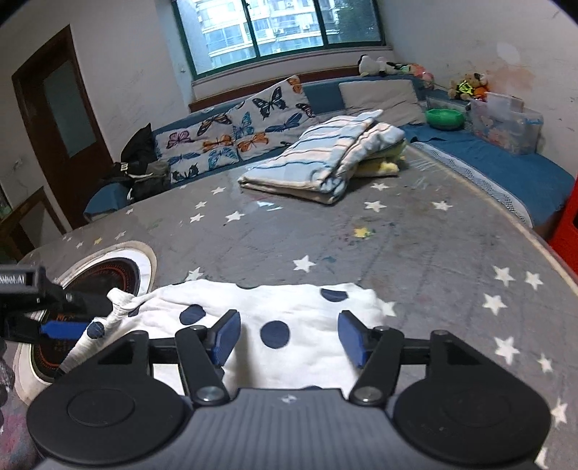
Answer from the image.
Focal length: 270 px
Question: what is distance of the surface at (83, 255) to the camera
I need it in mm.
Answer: 423 millimetres

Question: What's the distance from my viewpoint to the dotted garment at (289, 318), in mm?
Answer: 171 millimetres

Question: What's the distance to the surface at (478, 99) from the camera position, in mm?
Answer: 1083 millimetres

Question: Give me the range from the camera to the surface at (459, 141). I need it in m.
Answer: 1.213 metres

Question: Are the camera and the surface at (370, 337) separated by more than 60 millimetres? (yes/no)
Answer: Yes

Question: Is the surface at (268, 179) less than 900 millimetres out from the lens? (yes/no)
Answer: Yes

